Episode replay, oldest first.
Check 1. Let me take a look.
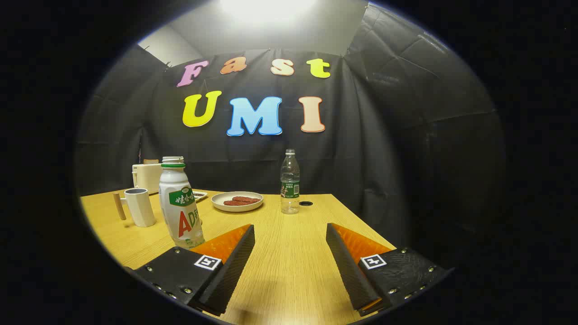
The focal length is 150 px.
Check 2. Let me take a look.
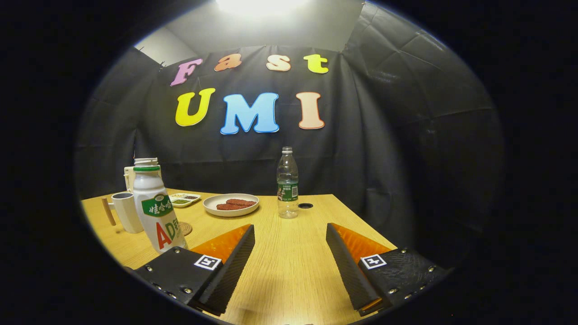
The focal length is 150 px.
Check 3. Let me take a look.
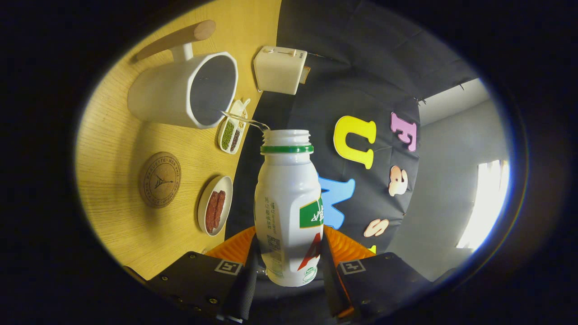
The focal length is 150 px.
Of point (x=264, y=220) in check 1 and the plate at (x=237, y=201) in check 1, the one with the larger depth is the plate at (x=237, y=201) in check 1.
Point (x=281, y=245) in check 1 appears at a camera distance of 25.6 cm.
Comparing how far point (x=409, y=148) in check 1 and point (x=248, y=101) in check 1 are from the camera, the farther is point (x=248, y=101) in check 1.
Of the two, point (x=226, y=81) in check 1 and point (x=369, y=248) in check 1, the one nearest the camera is point (x=369, y=248) in check 1.
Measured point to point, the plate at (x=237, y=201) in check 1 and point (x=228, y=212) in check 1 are 6.2 cm apart.
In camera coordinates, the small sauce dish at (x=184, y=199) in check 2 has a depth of 48.9 cm.
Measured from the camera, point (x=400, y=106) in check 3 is 91.1 cm away.
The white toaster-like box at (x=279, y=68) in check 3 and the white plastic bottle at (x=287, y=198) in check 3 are 50.6 cm apart.
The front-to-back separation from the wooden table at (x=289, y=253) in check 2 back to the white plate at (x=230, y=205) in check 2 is 22.1 cm.
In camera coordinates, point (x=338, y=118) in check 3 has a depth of 82.5 cm.
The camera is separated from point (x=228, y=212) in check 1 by 44.4 cm.
